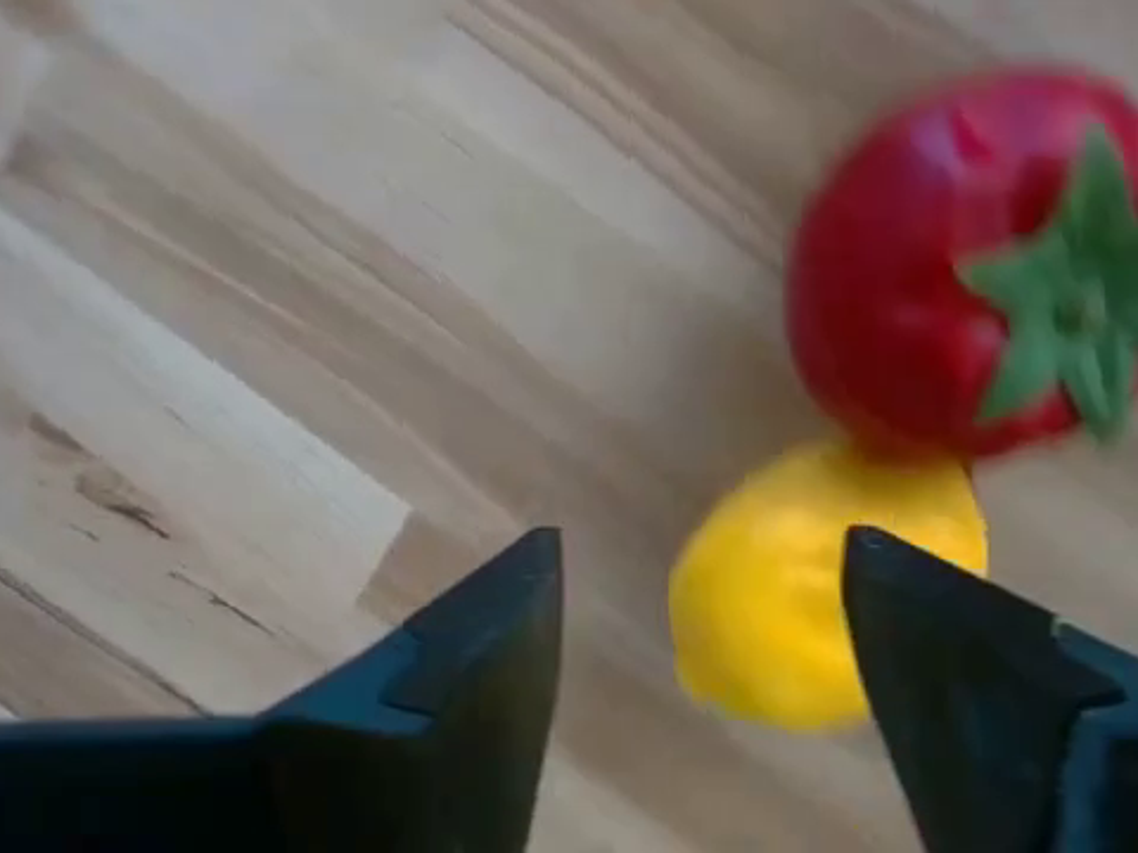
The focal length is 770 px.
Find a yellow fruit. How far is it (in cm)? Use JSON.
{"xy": [755, 595], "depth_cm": 14.4}
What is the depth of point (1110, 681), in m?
0.064
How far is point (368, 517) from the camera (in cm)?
20.0
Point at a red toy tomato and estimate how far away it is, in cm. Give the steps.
Location: (1013, 233)
Edge pixels: (1019, 69), (1019, 444)
Apparent span = 444 - 69 = 375 px
Physical span: about 5.6 cm
Depth = focal length * physical span / apparent span = 770 * 5.6 / 375 = 11.5 cm
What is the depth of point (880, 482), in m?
0.144
